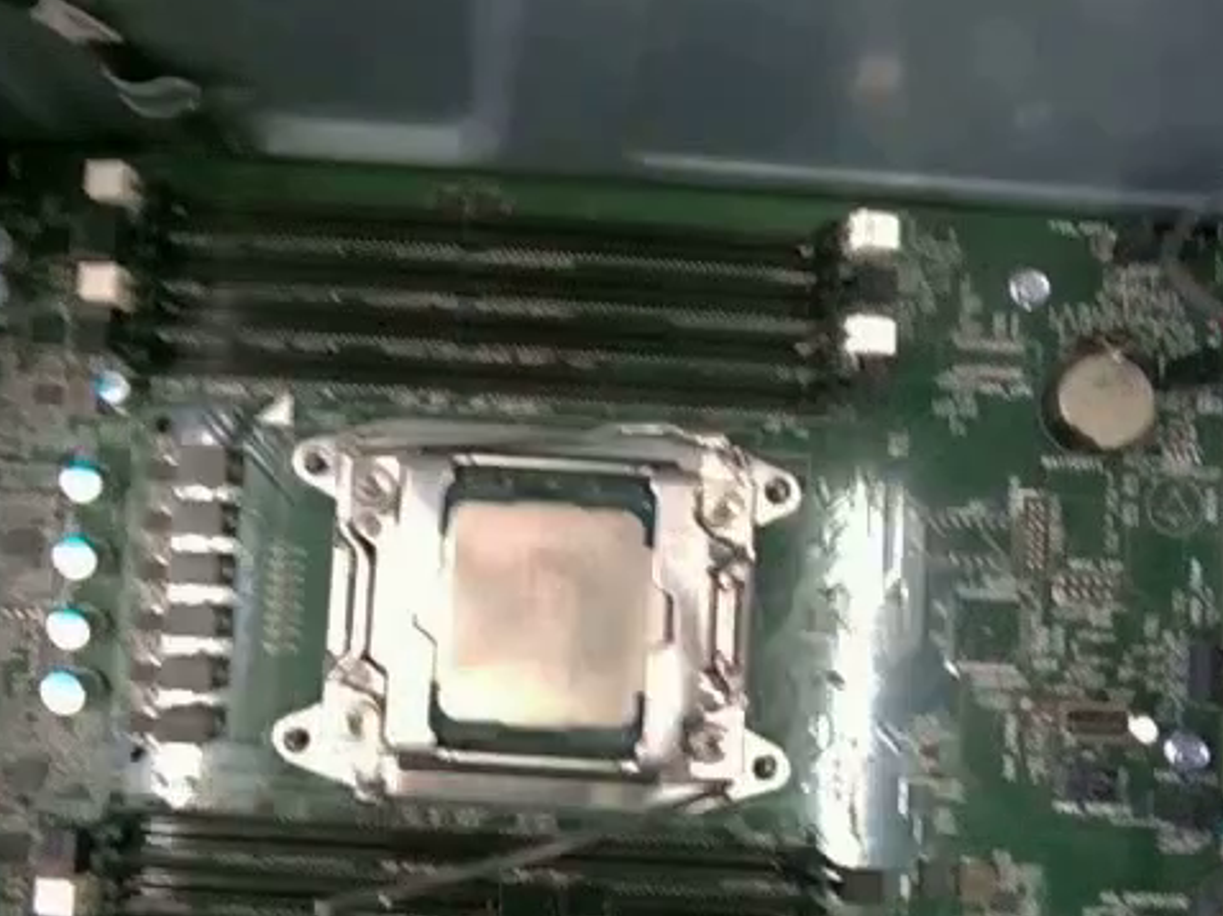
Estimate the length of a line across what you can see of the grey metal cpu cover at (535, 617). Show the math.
True size ≈ 7.1 cm
Opposite edges: (528, 791), (543, 433)
Apparent size = sqrt((543 - 528)^2 + (791 - 433)^2) = 358 px
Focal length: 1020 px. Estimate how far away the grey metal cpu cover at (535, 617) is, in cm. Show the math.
Depth = focal length * true size / apparent size = 1020 * 7.1 / 358 = 20.2 cm
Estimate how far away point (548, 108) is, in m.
0.188
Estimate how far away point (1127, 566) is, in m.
0.209
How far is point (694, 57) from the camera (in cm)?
16.8
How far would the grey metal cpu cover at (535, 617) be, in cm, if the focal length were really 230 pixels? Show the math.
Depth = focal length * true size / apparent size = 230 * 7.1 / 358 = 4.6 cm
